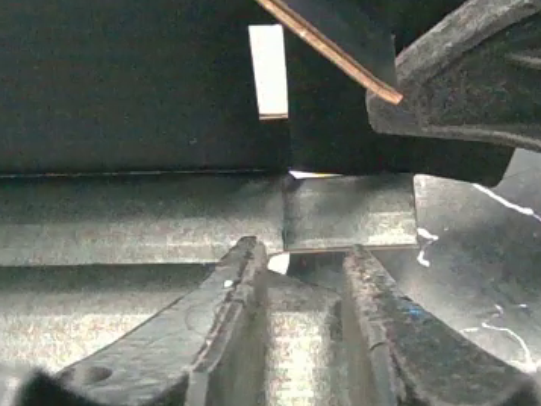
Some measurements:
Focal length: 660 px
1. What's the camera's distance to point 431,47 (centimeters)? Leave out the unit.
12.3
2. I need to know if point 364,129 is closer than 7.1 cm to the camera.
No.
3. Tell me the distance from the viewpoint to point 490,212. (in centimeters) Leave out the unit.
20.0
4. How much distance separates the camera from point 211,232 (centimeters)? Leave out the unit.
16.2
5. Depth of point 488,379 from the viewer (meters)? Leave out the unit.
0.073
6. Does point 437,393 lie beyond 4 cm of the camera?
Yes.
